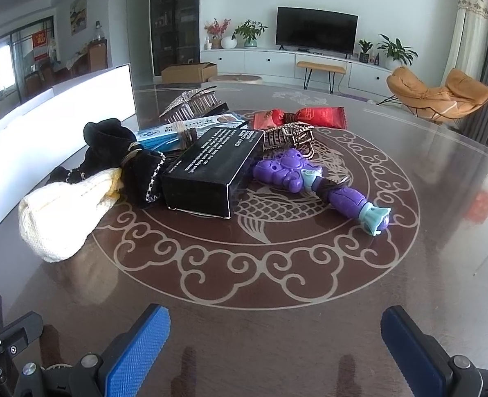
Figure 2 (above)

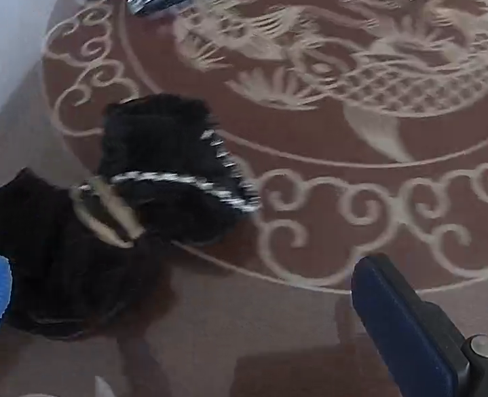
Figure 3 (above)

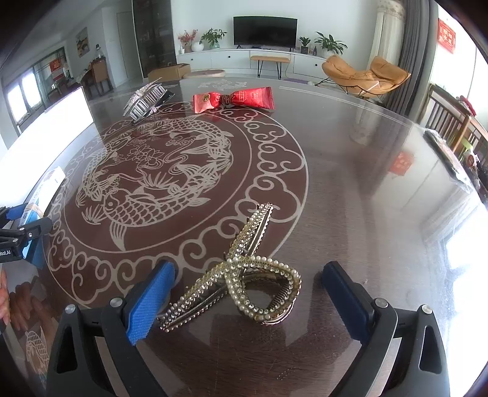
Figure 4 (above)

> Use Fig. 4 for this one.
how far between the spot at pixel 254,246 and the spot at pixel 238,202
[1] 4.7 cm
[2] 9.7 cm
1
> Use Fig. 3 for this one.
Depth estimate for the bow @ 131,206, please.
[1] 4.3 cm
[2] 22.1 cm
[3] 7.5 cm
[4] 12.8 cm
4
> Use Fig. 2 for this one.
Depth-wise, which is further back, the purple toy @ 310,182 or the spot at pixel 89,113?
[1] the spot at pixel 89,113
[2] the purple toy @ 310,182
1
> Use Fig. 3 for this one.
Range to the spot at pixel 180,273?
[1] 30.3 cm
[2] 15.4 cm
2
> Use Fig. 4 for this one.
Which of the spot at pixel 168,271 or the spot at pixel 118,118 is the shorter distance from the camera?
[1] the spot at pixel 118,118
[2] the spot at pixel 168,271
2
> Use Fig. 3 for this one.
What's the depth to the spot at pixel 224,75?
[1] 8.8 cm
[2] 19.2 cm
2
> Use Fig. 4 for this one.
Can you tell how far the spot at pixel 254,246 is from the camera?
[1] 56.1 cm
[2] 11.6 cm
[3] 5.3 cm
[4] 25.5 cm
2
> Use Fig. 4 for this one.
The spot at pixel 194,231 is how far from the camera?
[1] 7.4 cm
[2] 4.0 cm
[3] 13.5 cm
3
